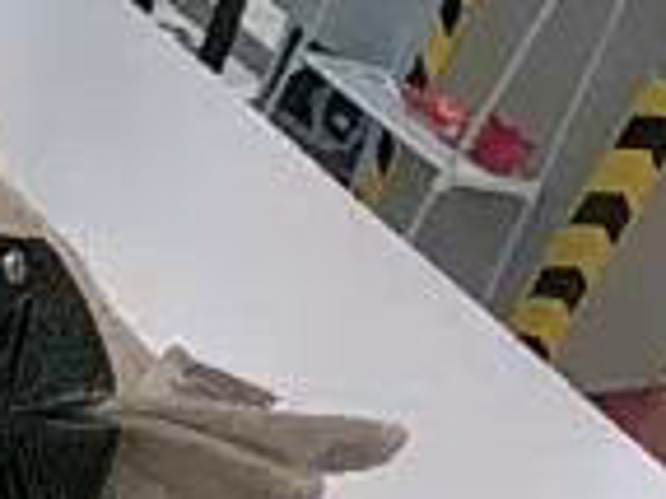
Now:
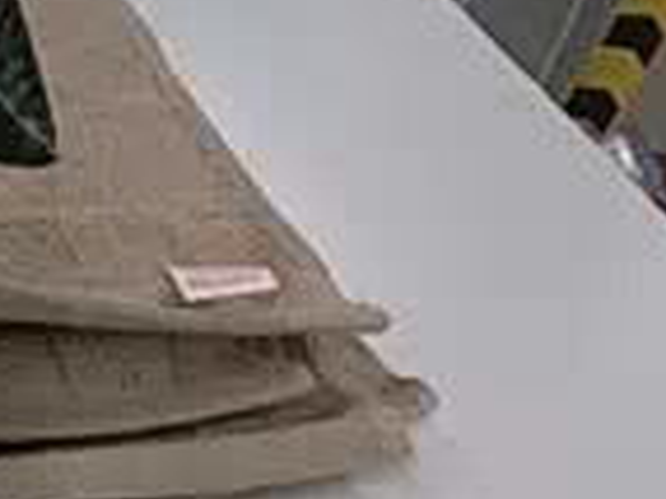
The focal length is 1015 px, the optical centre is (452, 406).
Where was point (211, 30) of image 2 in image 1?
[236, 340]
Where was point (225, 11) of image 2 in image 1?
[247, 317]
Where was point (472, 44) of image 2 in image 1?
[492, 335]
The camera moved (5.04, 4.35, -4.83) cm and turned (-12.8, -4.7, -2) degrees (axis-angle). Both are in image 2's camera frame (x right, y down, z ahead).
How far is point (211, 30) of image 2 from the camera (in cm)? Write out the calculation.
Match in image 1: (236, 340)
Lens distortion: small
Corrected for the turn = (236, 340) rotated by (12.8, 4.7, 2) degrees = (322, 101)
Shift in x = 322 - 211 = 111 px
Pixels from centre = 322 - 452 = -130 px
Depth = (focal length * move right - pixels from centre * move ahead) / shift = (1015 * 5.04 - (-130) * (-4.83)) / 111 = (5115.6 - 627.9) / 111 = 4487.7 / 111 = 40.4 cm
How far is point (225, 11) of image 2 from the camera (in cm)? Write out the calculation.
Match in image 1: (247, 317)
Lens distortion: small
Corrected for the turn = (247, 317) rotated by (12.8, 4.7, 2) degrees = (333, 77)
Shift in x = 333 - 225 = 108 px
Pixels from centre = 333 - 452 = -119 px
Depth = (focal length * move right - pixels from centre * move ahead) / shift = (1015 * 5.04 - (-119) * (-4.83)) / 108 = (5115.6 - 574.77) / 108 = 4540.83 / 108 = 42.0 cm
